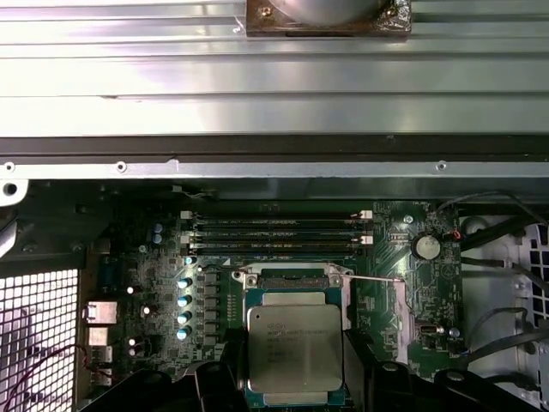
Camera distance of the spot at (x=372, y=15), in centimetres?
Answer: 32
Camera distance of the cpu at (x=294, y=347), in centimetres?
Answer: 16
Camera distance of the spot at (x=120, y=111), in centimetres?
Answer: 33
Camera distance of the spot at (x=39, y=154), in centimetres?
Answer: 15
